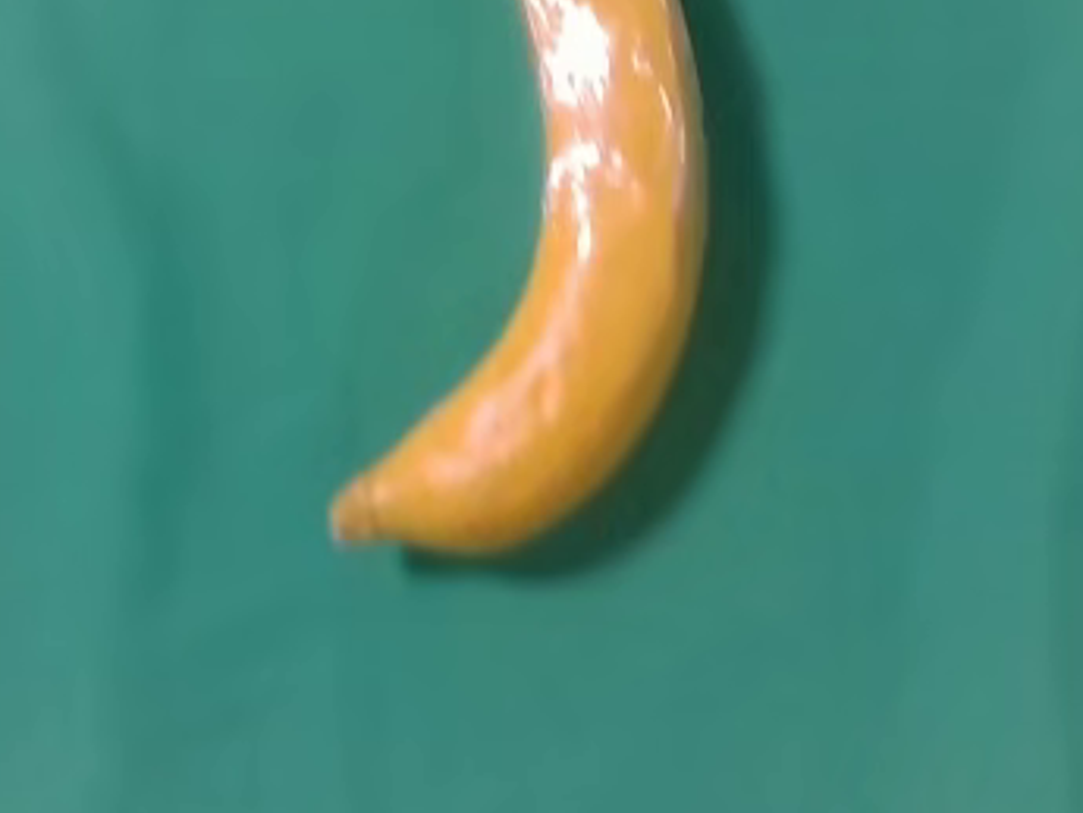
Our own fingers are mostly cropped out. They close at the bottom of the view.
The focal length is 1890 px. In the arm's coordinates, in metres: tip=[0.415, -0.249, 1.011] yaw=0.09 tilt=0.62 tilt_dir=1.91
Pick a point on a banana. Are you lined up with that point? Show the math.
Banana: pixel (544, 419)
Going straight down, the gripper lands at: (653, 750)
Error right in the picture ≈ -0.018 m
Error up in the picture ≈ 0.062 m
Picture right, in the arm's axes = (cos(yaw), sin(yaw)) = (cos(0.09), sin(0.09)) = (0.996, 0.090)
Picture up, in the arm's axes = (-sin(yaw), cos(yaw)) = (-0.090, 0.996)
Move = error right × picture right + error up × picture up = -0.018 × (0.996, 0.090) + 0.062 × (-0.090, 0.996) = (-0.024, 0.060) m
Target = tip + move = (0.415, -0.249) + (-0.024, 0.060) = (0.391, -0.189) m
Length of the move = √((-0.024)² + 0.060²) = 0.065 m
Lined up (within 0.02 m)? 0.065 ≥ 0.02, so no
